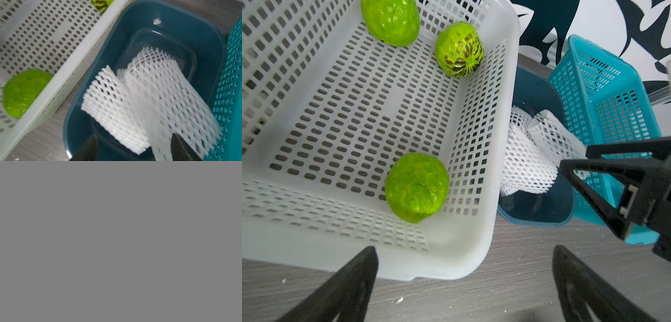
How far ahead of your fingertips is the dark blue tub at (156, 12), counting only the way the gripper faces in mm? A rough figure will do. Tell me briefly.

150 mm more.

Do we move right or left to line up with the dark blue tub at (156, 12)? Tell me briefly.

Right, that's it.

